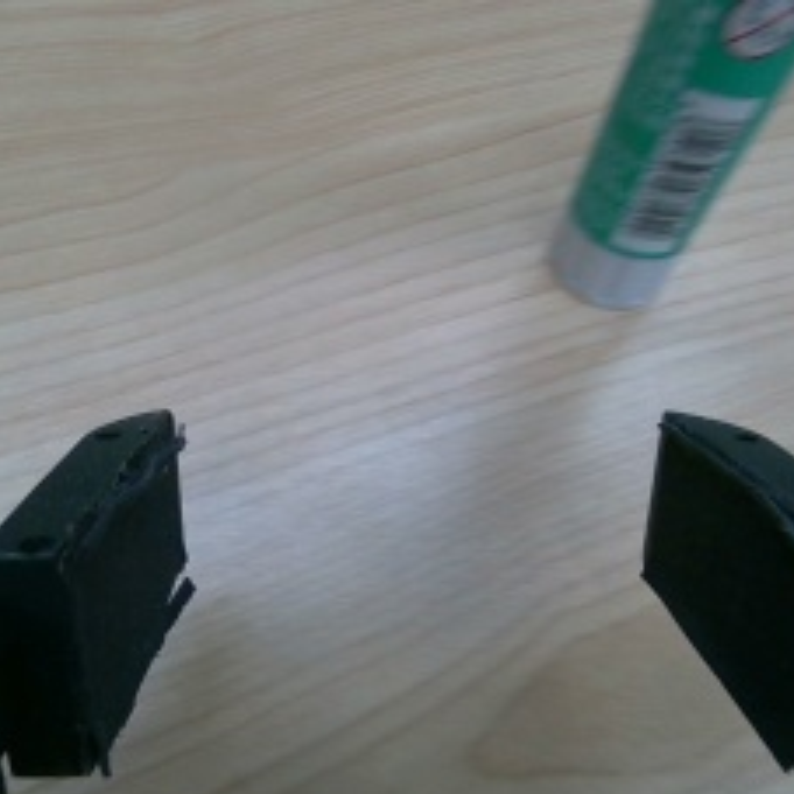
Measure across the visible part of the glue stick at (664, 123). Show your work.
Actual size: about 2.1 cm
Opposite edges: (621, 96), (731, 164)
Size in pixels = sqrt((731 - 621)^2 + (164 - 96)^2) = 129 px
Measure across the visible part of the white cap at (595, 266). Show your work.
Actual size: about 2.3 cm
Opposite edges: (550, 250), (658, 289)
Size in pixels = sqrt((658 - 550)^2 + (289 - 250)^2) = 115 px
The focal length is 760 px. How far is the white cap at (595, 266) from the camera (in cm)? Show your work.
Depth = focal length * actual size / size in pixels = 760 * 2.3 / 115 = 15.2 cm
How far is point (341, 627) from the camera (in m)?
0.118
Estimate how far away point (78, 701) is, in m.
0.069
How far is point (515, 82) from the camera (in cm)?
19.4
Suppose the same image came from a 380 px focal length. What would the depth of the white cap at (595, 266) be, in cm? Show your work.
Depth = focal length * actual size / size in pixels = 380 * 2.3 / 115 = 7.6 cm
